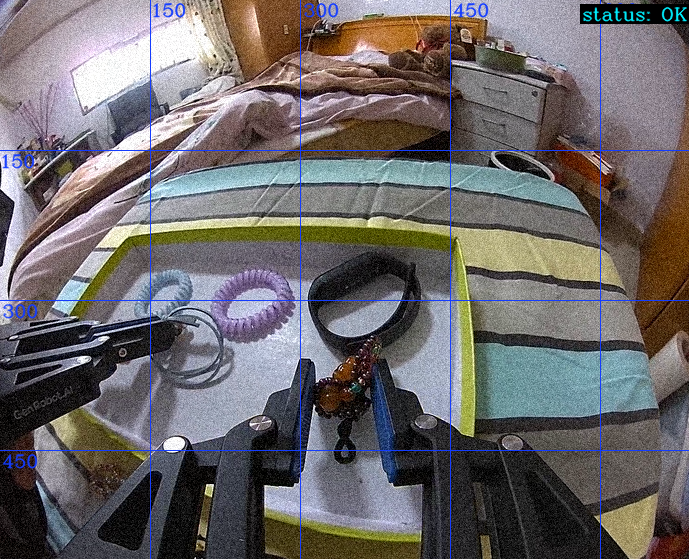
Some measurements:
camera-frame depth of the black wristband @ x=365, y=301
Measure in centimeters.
Approximately 17.0 cm.
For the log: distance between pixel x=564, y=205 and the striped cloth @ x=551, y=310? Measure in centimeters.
Best guess: 15.2 cm.
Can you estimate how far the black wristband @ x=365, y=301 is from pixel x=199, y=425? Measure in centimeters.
Straight line: 12.0 cm.
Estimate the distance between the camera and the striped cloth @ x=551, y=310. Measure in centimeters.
It's about 14.9 cm away.
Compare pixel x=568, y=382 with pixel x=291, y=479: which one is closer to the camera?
Pixel x=291, y=479 is the nearer one.
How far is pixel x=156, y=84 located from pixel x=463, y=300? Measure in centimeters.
Roughly 303.7 cm in a straight line.
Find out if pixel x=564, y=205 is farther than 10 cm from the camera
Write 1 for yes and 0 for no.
1
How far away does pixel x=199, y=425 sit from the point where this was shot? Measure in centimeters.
Close to 12.5 cm.
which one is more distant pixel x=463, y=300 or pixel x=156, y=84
Pixel x=156, y=84 is further away.
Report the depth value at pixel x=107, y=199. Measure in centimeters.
That's 50.6 cm.
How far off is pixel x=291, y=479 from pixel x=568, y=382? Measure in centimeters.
Just about 15.0 cm.
